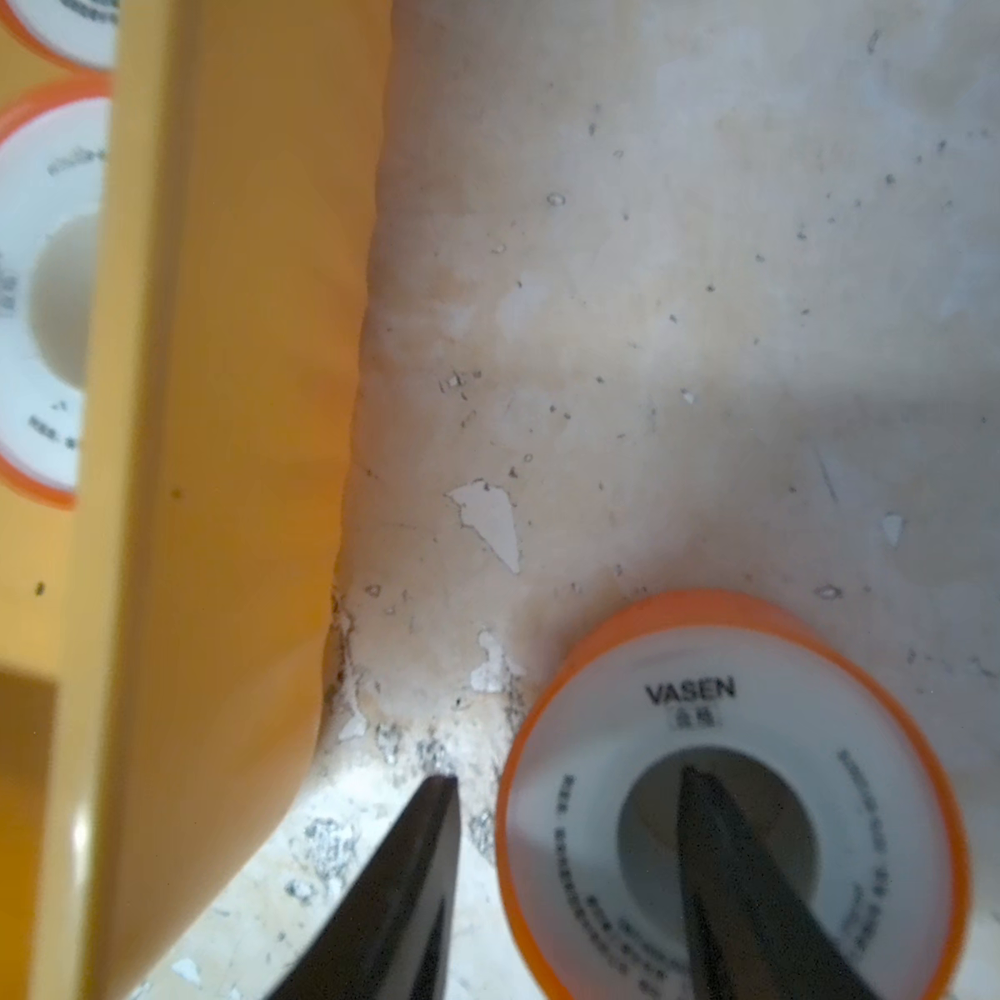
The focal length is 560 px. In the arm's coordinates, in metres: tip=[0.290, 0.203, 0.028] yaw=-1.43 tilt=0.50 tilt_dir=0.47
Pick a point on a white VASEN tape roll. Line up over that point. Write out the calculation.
White VASEN tape roll: at (7, 282)
Where the gripper would land: (548, 808)
Offset right in the image ≈ -0.097 m
Offset up in the image ≈ 0.085 m
Image right, in the arm's axes = (cos(yaw), sin(yaw)) = (cos(-1.43), sin(-1.43)) = (0.140, -0.990)
Image up, in the arm's axes = (-sin(yaw), cos(yaw)) = (0.990, 0.140)
Move = offset right × image right + offset up × image up = -0.097 × (0.140, -0.990) + 0.085 × (0.990, 0.140) = (0.071, 0.108) m
New position = tip + move = (0.290, 0.203) + (0.071, 0.108) = (0.361, 0.311) m
Length of the move = √(0.071² + 0.108²) = 0.129 m
Already lined up (within 0.02 m)? 0.129 ≥ 0.02, so no
